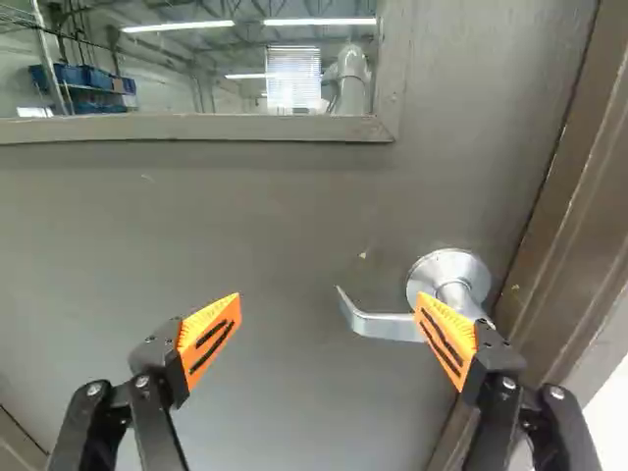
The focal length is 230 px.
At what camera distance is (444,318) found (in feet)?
0.465

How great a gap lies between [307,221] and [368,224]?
6.1 centimetres

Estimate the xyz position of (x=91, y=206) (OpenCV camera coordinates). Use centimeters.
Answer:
(-24.8, -4.2, 24.7)

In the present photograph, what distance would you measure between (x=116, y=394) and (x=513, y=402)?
17.1 centimetres

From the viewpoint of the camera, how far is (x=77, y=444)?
78mm

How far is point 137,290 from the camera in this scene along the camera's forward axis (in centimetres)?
28.8

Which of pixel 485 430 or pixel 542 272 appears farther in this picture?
pixel 542 272

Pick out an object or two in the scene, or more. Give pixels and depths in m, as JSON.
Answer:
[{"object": "metal lever handle", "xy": [385, 327], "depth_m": 0.201}]

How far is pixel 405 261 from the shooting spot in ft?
0.805

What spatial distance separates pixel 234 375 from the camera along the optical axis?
0.339m

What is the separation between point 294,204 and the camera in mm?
229

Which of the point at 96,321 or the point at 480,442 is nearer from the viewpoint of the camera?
the point at 480,442

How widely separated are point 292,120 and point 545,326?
0.944ft

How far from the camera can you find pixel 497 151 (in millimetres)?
196

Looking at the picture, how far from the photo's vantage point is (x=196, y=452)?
439 mm

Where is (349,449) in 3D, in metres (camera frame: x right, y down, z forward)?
(0.049, 0.358, 0.402)

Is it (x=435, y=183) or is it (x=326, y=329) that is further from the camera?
(x=326, y=329)

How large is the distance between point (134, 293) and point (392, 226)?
12.59 inches
